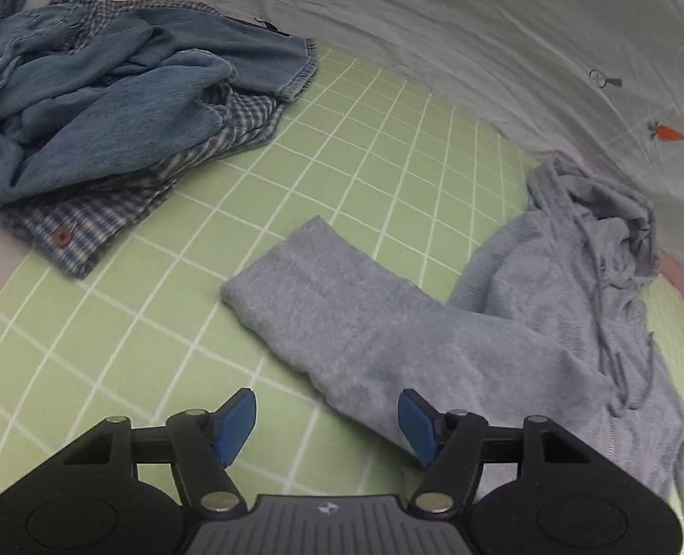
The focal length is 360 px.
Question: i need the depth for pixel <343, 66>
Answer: Roughly 433 mm

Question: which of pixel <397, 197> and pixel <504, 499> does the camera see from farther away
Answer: Pixel <397, 197>

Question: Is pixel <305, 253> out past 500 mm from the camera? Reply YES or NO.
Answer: NO

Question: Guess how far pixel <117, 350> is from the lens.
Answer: Roughly 170 mm

